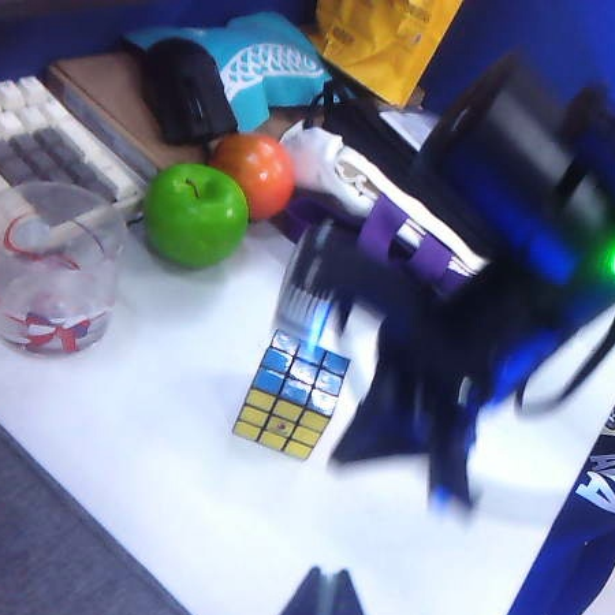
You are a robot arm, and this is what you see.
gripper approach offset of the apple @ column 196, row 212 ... 15.2 in
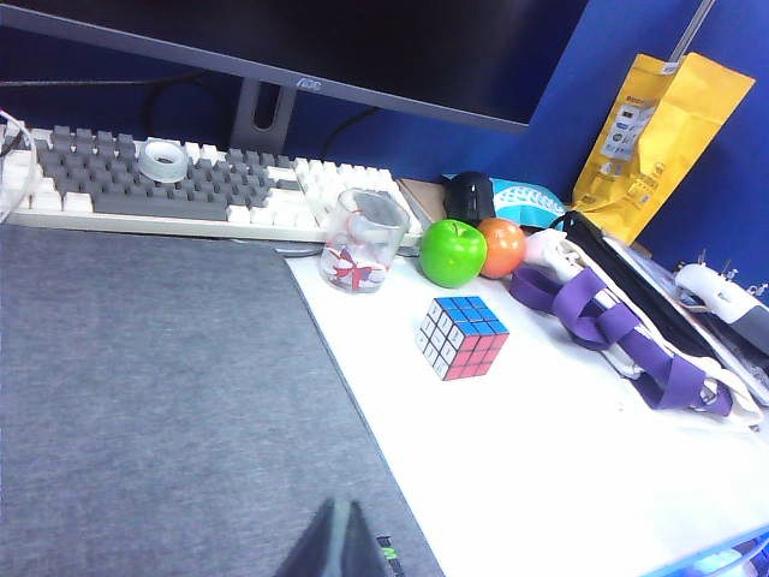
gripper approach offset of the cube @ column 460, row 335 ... 13.5 in
